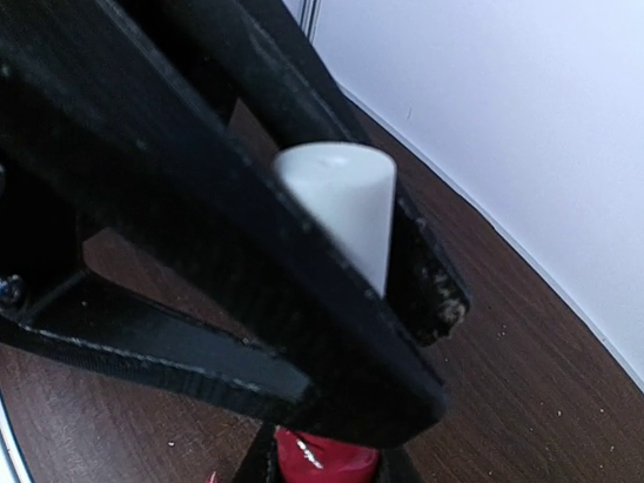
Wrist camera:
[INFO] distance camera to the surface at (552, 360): 47 cm
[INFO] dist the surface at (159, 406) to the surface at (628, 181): 63 cm
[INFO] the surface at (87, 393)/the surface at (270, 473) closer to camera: The surface at (270, 473)
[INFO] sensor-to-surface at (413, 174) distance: 64 cm
